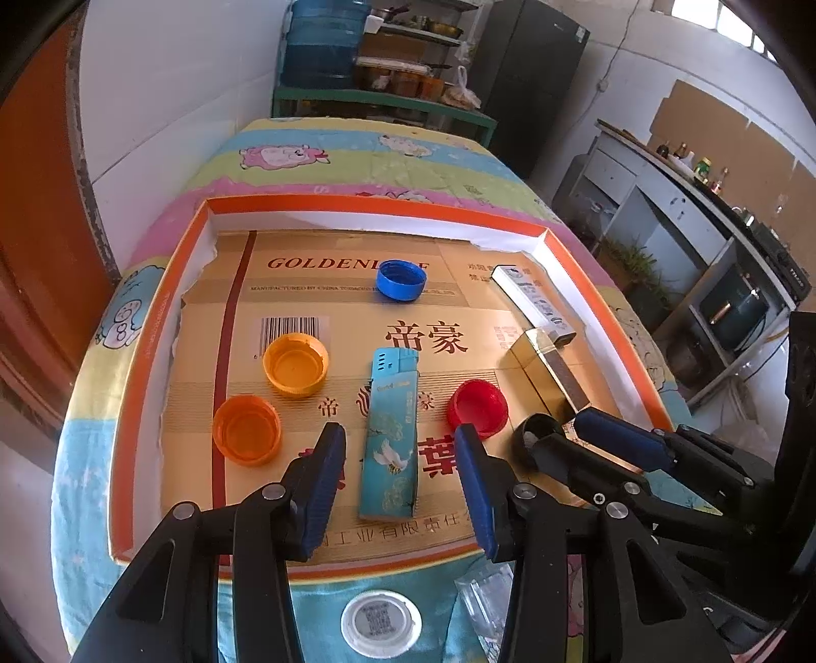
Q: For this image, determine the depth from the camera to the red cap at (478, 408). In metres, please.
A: 0.157m
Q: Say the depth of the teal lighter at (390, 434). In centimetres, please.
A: 13.0cm
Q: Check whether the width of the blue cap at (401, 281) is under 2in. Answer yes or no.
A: yes
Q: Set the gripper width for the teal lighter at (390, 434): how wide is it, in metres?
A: 0.022m
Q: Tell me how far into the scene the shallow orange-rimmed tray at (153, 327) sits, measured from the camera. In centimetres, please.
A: 11.8cm
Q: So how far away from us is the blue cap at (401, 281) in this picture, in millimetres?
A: 196mm
